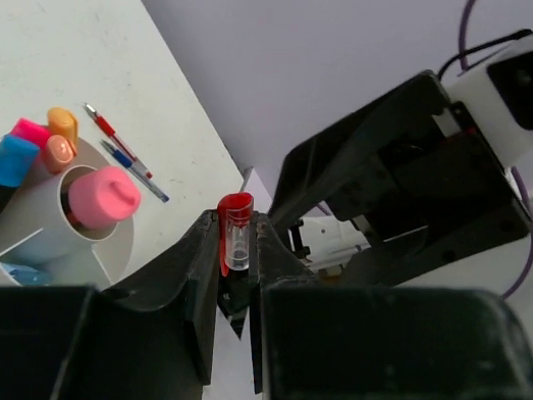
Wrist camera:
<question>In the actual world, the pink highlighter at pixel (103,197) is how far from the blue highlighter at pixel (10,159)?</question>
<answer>I'd say 0.068 m.</answer>
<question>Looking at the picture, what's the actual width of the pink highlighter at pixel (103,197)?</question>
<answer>Roughly 0.054 m.</answer>
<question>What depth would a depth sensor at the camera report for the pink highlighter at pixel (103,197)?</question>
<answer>0.284 m.</answer>
